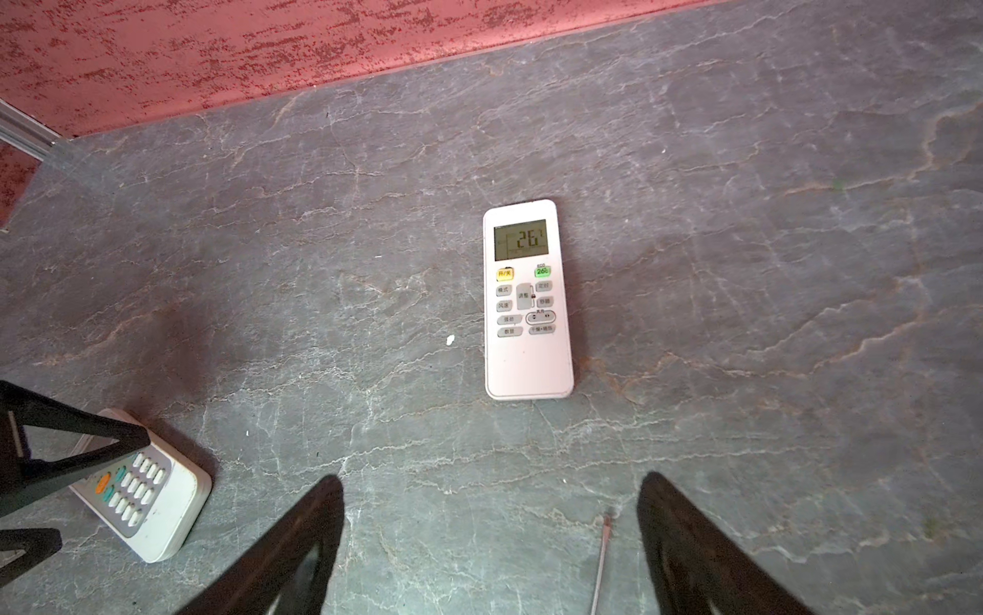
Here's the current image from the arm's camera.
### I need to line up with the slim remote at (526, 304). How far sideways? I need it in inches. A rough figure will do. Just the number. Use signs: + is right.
1

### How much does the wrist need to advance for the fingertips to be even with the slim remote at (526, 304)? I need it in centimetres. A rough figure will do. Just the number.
14

